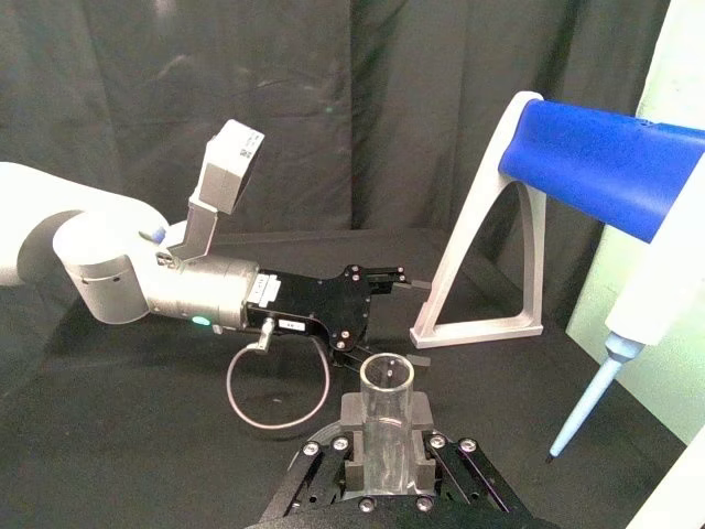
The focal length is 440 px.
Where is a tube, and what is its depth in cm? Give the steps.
Pixel: (386, 374)
Endpoints: (364, 423), (411, 423)
Size in pixels = 411 - 364 = 47 px
Real size: about 1.5 cm
Distance from the camera = focal length * real size / size in pixels = 440 * 1.5 / 47 = 14.0 cm
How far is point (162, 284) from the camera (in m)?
0.34
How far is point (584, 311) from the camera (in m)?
0.90
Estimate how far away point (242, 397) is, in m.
0.41
